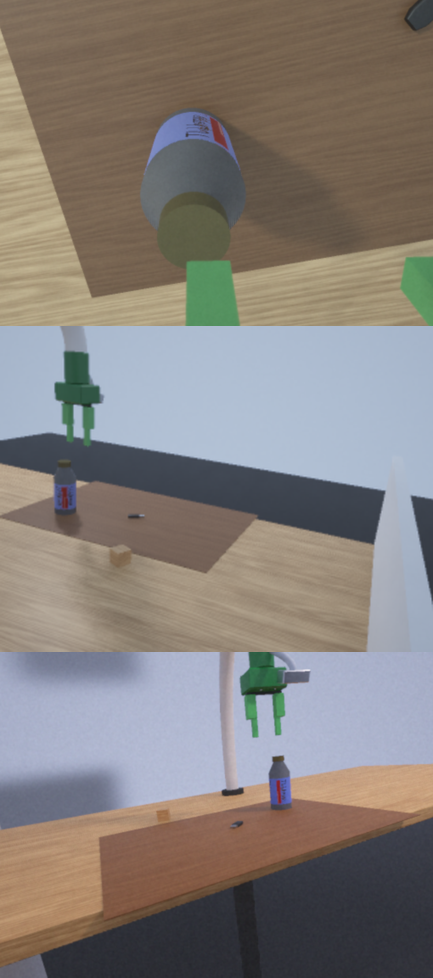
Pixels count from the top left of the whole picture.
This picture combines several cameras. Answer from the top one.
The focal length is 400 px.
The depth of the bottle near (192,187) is 6.9 inches.
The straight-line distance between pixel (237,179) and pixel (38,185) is 6.9 inches.
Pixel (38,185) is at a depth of 11.5 inches.
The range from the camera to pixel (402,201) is 12.4 inches.
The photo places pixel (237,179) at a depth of 7.7 inches.
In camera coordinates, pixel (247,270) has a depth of 12.8 inches.
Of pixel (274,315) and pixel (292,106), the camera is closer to pixel (292,106).
